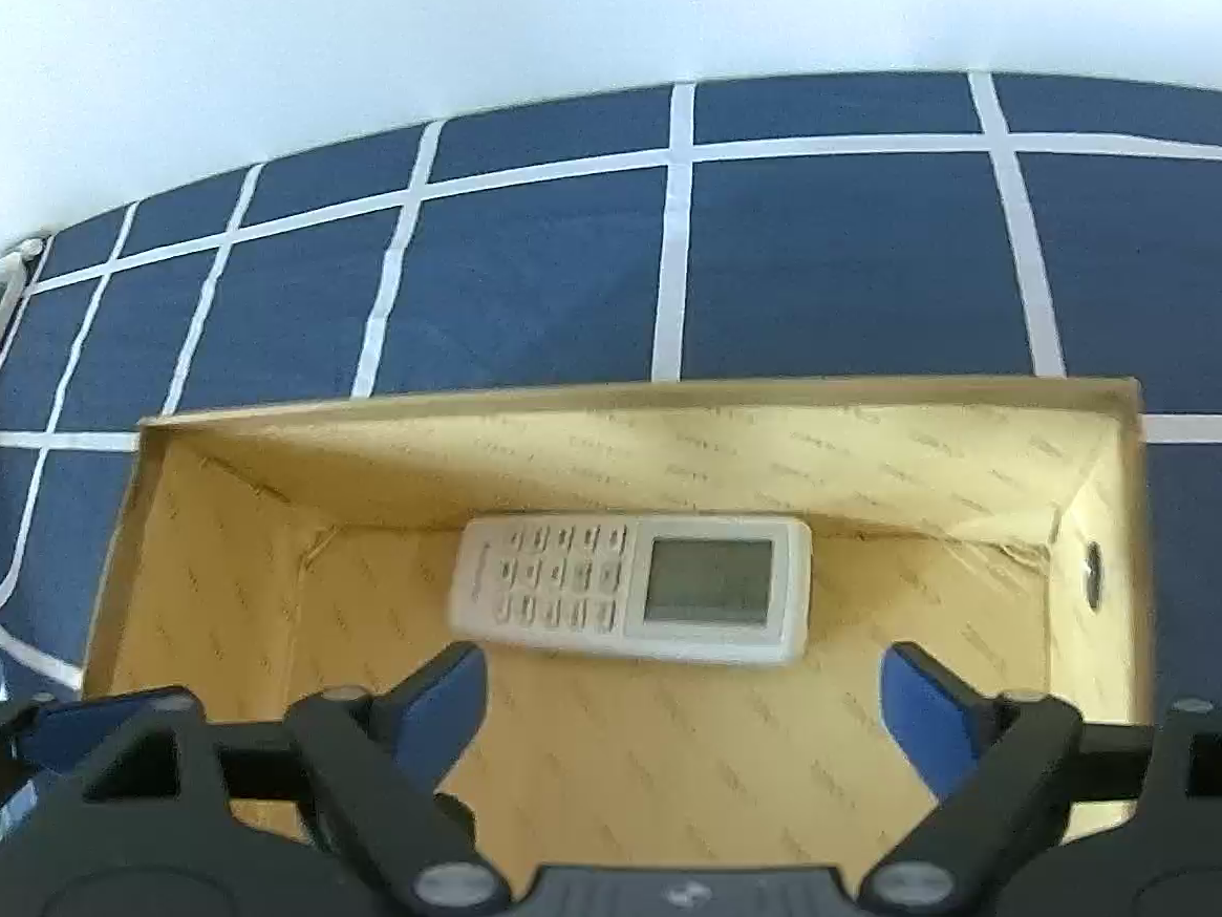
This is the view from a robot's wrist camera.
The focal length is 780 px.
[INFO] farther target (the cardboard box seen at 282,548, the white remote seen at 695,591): the cardboard box
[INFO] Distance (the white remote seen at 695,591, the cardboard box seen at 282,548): 0.188 m
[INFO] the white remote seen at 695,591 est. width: 0.049 m
